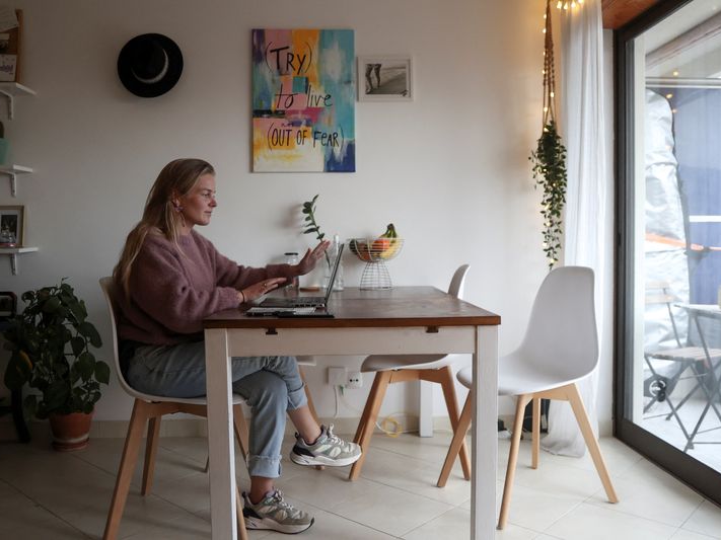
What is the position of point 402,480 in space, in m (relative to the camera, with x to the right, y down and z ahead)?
(0.17, 0.85, 2.53)

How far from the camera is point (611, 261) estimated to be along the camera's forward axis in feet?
9.95

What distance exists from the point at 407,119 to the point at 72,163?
1678 mm

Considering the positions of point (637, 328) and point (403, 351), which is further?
point (637, 328)

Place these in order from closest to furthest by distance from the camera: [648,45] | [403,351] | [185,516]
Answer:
[403,351], [185,516], [648,45]

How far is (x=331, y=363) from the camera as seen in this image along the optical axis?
3173 mm

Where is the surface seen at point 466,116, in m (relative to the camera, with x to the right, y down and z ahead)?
(0.53, -0.77, 3.15)

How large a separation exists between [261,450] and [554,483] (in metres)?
1.22

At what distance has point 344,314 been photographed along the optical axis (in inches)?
71.8

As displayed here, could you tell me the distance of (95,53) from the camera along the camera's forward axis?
3090mm

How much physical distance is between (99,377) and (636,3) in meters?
2.86

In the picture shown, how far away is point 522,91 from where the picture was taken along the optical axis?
124 inches

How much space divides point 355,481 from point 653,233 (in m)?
1.68

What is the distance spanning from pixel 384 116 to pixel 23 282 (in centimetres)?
199

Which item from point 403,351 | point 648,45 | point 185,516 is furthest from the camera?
point 648,45

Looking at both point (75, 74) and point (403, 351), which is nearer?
point (403, 351)

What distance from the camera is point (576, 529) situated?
2.08 metres

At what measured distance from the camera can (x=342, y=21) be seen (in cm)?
310

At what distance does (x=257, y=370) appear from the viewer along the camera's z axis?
2.02m

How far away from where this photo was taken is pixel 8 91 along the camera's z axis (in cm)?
303

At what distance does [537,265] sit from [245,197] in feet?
4.95

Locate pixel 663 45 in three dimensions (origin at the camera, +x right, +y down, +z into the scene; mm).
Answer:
(1298, -964, 2697)

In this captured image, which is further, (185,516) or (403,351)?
(185,516)
